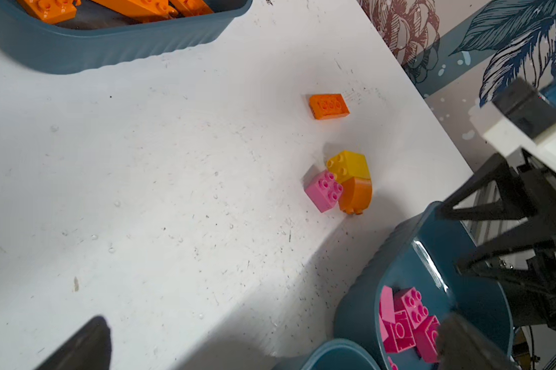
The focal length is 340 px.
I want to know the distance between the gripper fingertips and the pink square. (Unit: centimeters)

roughly 28.5 cm

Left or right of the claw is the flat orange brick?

right

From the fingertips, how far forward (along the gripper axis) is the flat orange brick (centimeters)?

roughly 37.0 cm

